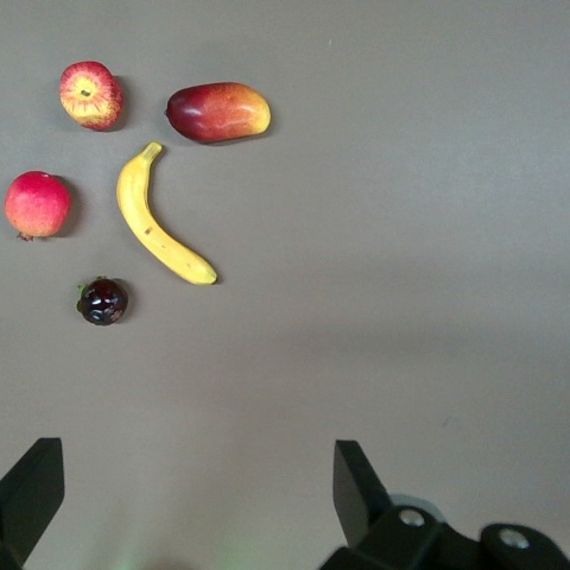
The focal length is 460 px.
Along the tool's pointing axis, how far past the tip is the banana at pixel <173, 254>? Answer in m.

0.418 metres

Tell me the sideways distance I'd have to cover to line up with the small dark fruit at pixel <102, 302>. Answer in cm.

14.7 centimetres left

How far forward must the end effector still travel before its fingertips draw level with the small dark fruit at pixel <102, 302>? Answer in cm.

41.7 centimetres

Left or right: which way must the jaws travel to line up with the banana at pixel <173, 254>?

Left

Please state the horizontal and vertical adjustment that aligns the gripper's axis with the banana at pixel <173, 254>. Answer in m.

0.057 metres left and 0.070 metres up

